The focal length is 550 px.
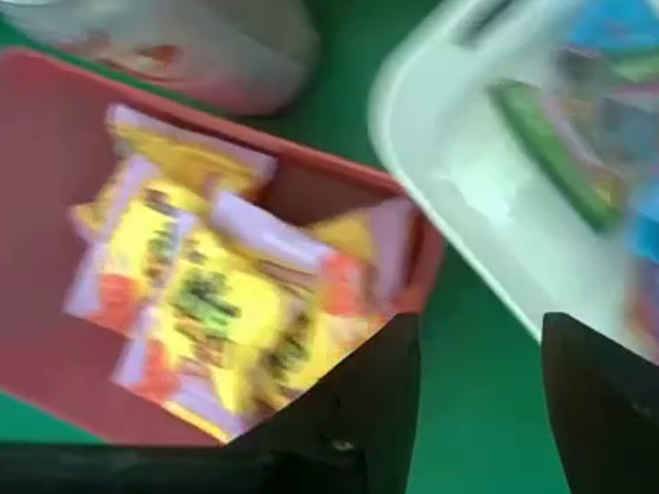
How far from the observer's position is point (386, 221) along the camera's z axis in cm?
19.9

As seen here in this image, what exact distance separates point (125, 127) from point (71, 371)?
10.3 cm

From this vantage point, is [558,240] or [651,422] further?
[558,240]

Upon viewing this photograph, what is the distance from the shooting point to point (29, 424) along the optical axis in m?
0.312

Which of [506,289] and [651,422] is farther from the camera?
[506,289]

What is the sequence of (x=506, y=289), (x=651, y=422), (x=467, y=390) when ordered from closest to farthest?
1. (x=651, y=422)
2. (x=506, y=289)
3. (x=467, y=390)

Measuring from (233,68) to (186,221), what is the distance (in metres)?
0.066

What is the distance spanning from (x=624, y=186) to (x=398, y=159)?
8.4cm

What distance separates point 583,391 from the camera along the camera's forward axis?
7.7 centimetres

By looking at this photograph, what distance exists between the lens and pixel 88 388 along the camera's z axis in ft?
0.777

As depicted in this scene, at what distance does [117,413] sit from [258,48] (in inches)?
5.93

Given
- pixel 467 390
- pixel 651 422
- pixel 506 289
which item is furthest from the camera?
pixel 467 390

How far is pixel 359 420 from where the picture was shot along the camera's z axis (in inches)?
2.53

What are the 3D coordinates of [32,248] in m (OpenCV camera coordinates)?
(-0.123, 0.001, 0.249)

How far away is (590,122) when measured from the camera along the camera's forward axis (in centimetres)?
18.4

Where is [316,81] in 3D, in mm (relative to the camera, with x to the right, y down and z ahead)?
(-5, -75, 250)

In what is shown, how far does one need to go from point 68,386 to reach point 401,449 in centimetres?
19.2

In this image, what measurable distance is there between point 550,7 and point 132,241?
0.183m

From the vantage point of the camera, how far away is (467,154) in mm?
221

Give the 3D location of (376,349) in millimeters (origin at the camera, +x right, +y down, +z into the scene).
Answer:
(8, 16, 86)

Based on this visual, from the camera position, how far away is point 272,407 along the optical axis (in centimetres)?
22.3

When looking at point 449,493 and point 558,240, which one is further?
point 449,493

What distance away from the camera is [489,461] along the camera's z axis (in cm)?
23.1
